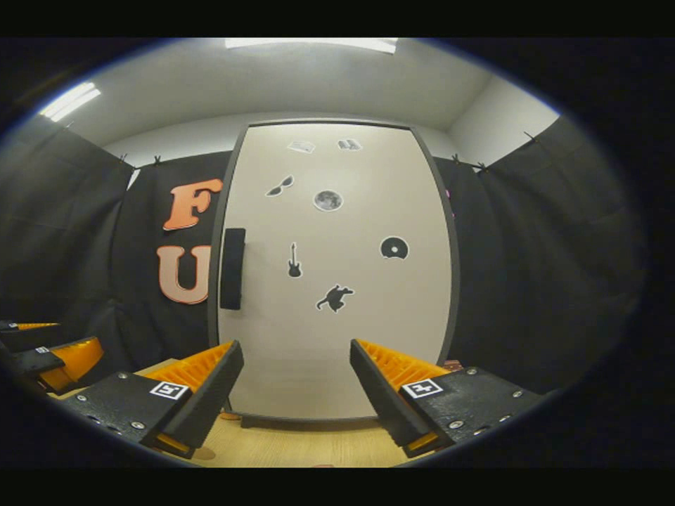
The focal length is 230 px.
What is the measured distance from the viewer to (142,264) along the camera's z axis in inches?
31.10

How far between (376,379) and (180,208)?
1.152 m

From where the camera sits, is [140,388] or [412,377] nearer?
[140,388]

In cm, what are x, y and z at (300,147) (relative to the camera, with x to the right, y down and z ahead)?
(-6.1, -22.7, 37.7)

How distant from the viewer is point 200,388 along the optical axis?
68mm

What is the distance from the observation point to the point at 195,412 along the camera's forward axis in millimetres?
52

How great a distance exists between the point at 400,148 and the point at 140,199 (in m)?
1.249

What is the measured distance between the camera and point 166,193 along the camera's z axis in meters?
0.884

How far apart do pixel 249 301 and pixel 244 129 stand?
0.400 meters

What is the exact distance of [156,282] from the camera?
0.799 metres

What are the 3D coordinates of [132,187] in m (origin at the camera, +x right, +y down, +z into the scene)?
(-1.126, -0.446, 0.817)

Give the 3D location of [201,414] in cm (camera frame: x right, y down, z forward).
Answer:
(-5.1, 7.7, 5.6)

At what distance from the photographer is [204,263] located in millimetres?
842

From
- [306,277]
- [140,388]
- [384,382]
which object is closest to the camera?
[140,388]

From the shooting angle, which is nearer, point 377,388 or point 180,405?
point 180,405

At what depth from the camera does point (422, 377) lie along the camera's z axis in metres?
0.089

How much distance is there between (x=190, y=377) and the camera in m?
0.076

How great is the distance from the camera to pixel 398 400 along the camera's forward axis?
7.2 centimetres

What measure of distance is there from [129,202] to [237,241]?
1.120m

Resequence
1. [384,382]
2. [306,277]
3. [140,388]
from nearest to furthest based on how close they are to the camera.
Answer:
[140,388] < [384,382] < [306,277]

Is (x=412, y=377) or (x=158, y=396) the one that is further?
(x=412, y=377)

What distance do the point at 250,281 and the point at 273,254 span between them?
0.058 meters

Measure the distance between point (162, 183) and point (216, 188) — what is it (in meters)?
0.381
